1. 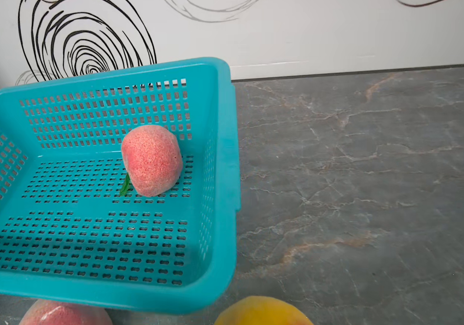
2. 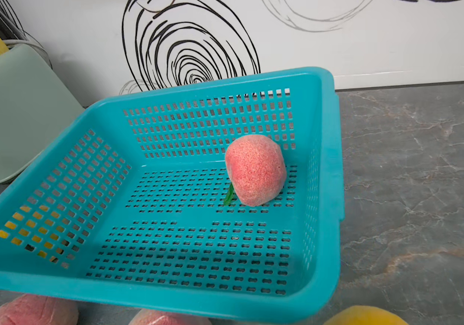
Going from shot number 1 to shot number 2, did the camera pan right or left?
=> left
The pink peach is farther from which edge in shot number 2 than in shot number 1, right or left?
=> left
